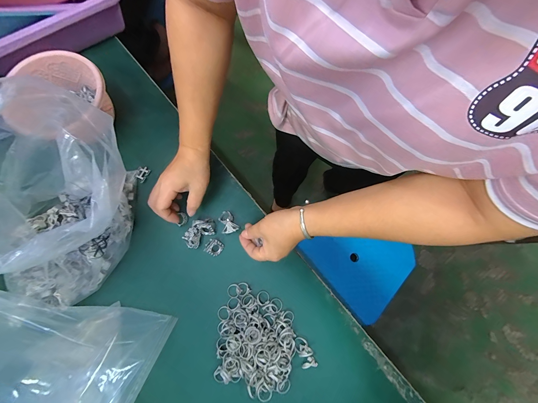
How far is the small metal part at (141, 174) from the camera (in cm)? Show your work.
Edges: (137, 178), (148, 167)
Actual size ≈ 2.9 cm
Apparent size = sqrt((148 - 137)^2 + (178 - 167)^2) = 16 px
Focal length ≈ 240 px
Depth = focal length * actual size / apparent size = 240 * 2.9 / 16 = 43.5 cm
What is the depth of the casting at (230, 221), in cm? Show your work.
Edges: (224, 211), (231, 233)
Actual size ≈ 4.0 cm
Apparent size = sqrt((231 - 224)^2 + (233 - 211)^2) = 23 px
Depth = focal length * actual size / apparent size = 240 * 4.0 / 23 = 41.7 cm
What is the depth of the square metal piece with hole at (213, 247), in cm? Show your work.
Edges: (207, 243), (221, 251)
Actual size ≈ 2.8 cm
Apparent size = sqrt((221 - 207)^2 + (251 - 243)^2) = 16 px
Depth = focal length * actual size / apparent size = 240 * 2.8 / 16 = 42.0 cm
